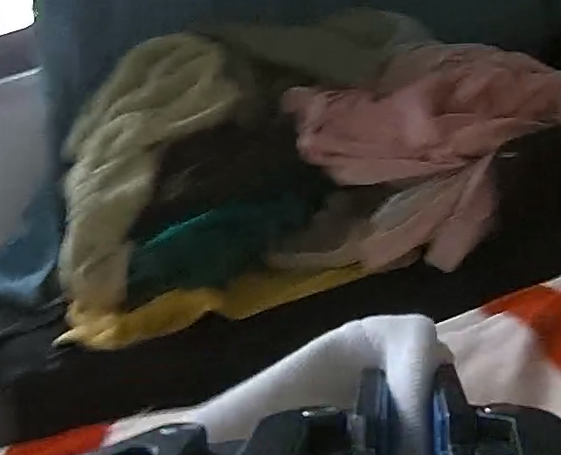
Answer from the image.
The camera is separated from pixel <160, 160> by 1.124 m.
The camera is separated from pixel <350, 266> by 0.979 m.
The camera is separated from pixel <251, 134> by 1.135 m.
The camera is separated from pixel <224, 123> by 1.155 m.
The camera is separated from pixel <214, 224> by 1.041 m.
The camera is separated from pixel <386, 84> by 1.146 m.
